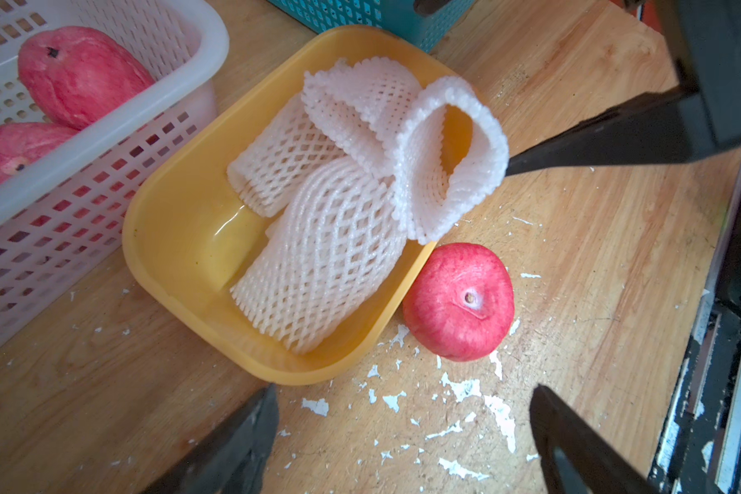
What is the remaining forward travel for the fingers to reach the yellow plastic tray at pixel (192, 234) (metres)? Tell me briefly.
Answer: Approx. 0.123 m.
Gripper-to-white basket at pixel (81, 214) alignment offset, please. In metres, please. Reply in plain English.
Answer: 0.186 m left and 0.028 m up to line up with the white basket.
need to line the fingers up with the yellow plastic tray, which way, left or right? Tell me briefly.
Answer: Left, I think.
How much approach distance remains between the fingertips and the white basket (metres)? Answer in a sentence.
Answer: It's 0.088 m.
